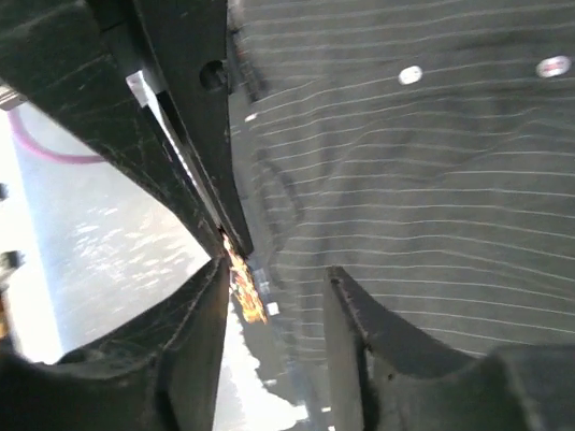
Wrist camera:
Is the white button at <554, 67> inside 10 centimeters of the manipulator's finger tips?
No.

